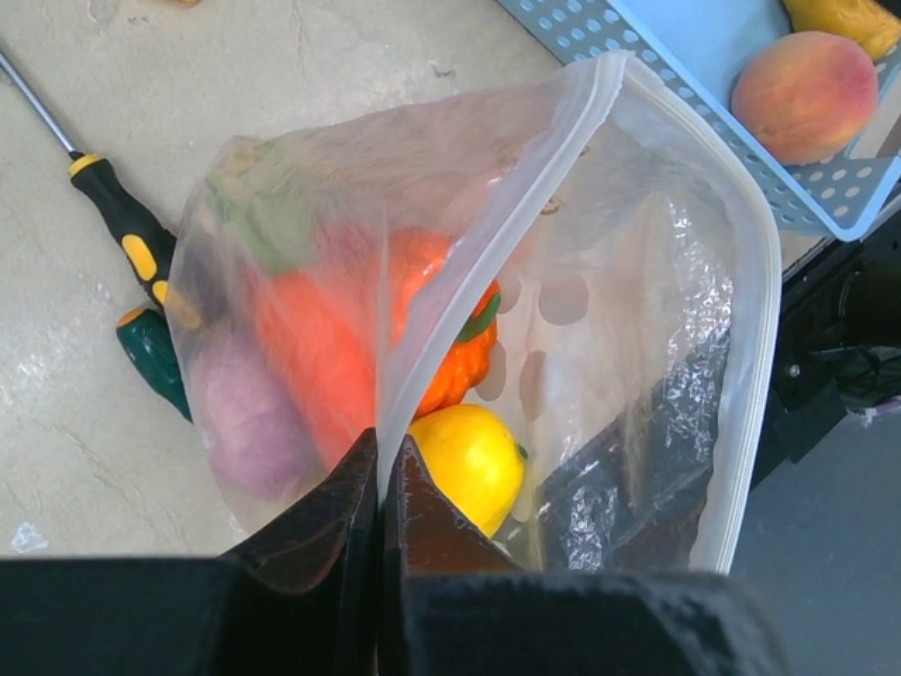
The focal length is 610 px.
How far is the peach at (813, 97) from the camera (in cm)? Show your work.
True size ≈ 7.7 cm
Edges: (766, 50), (853, 137)
Apparent size = √((853 - 766)² + (137 - 50)²) = 123 px
Distance = focal length × true size / apparent size = 610 × 7.7 / 123 = 38.2 cm
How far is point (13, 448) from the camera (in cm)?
30.9
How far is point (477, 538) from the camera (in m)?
0.084
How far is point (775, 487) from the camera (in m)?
0.479
